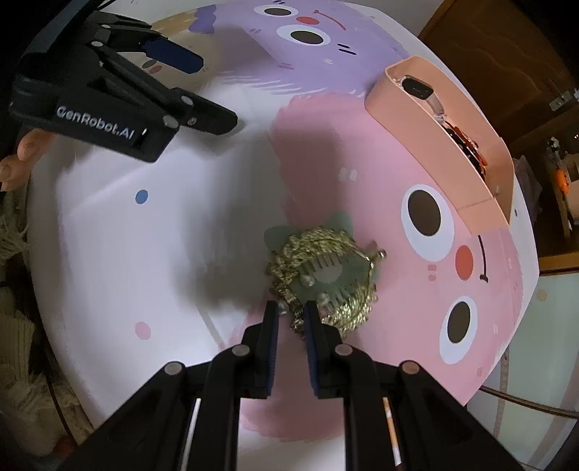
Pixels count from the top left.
Measure the surface at x=268, y=438 to the surface at x=278, y=367, straight line.
=> 6.5 cm.
Please tell me whether the surface at x=268, y=438 or the surface at x=284, y=113 is farther from the camera.
=> The surface at x=284, y=113.
Relative to the surface at x=142, y=154, how far back does the surface at x=476, y=243 sit?
=> 10.6 cm.
What depth would a depth sensor at the camera report for the surface at x=278, y=367?
=> 12.7 cm.
I want to know how far the surface at x=253, y=88 is from the surface at x=476, y=243.
=> 26.5 cm.
Could you estimate how far the surface at x=253, y=88 is from the camera?
=> 15.0 cm.
Can you tell how far the surface at x=350, y=191 is from the camera?
=> 15.1 cm.
I'd like to know the distance between the surface at x=284, y=113 and the surface at x=142, y=154.
=> 12.2 cm.
